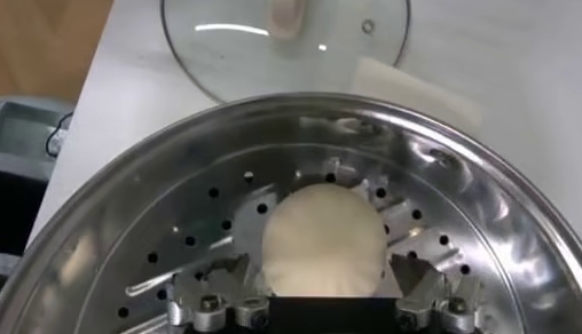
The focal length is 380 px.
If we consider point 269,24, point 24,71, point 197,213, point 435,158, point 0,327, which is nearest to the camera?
point 0,327

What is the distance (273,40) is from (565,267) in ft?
1.141

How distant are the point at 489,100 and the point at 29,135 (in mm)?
1067

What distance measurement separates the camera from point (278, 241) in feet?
0.693

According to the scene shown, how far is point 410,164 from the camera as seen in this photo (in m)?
0.230

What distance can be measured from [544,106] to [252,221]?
38.2cm

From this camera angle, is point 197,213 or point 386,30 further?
point 386,30

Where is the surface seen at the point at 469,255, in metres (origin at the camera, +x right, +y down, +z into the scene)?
(0.118, 0.059, 0.242)

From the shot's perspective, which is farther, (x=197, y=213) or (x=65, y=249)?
(x=197, y=213)

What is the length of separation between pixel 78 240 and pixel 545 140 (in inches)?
18.29

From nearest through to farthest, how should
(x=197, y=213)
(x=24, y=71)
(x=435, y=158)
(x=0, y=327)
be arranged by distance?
(x=0, y=327)
(x=435, y=158)
(x=197, y=213)
(x=24, y=71)

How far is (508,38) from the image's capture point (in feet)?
1.447

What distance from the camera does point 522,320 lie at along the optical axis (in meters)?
0.213

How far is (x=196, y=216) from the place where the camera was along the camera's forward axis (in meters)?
0.249

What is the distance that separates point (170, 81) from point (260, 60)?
101 mm

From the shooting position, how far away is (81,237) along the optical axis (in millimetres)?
191

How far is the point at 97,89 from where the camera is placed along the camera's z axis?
41.4 cm

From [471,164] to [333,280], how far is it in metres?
0.099

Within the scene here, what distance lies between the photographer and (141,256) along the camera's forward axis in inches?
9.43

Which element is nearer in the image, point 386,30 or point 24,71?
point 386,30

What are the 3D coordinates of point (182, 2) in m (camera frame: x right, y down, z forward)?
(-0.123, -0.187, 0.433)

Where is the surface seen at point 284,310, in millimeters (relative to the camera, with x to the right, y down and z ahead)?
(-3, 60, 157)

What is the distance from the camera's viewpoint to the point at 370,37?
43.2cm
